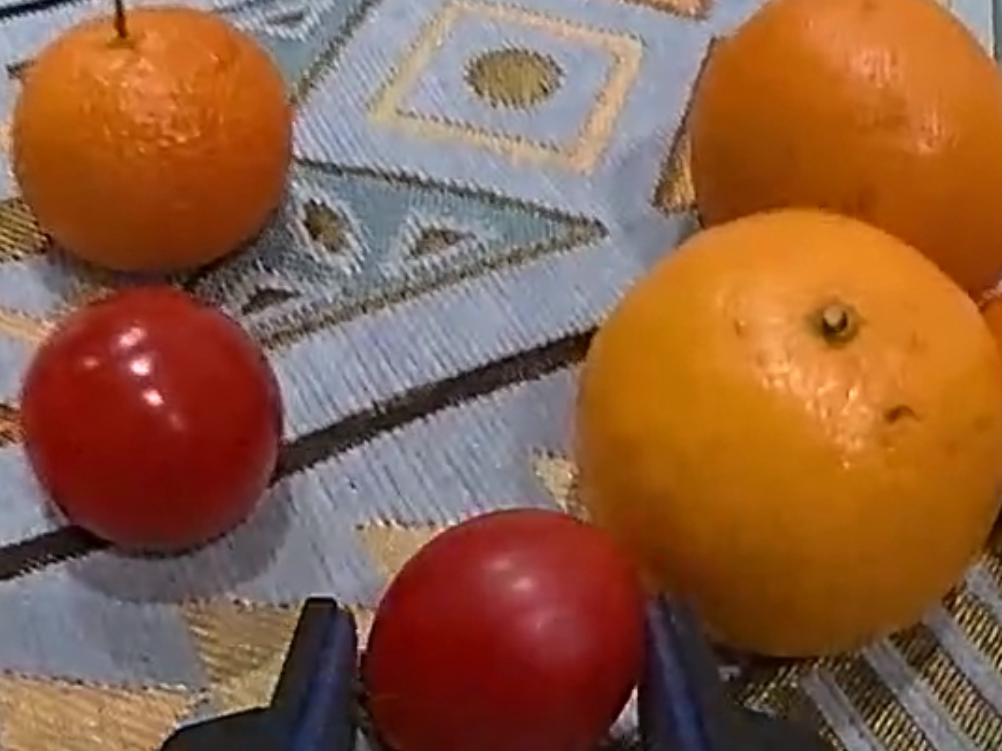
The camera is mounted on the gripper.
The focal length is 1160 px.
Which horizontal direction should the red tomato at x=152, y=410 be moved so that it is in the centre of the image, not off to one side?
right
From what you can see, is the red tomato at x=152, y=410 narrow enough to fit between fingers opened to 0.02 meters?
no
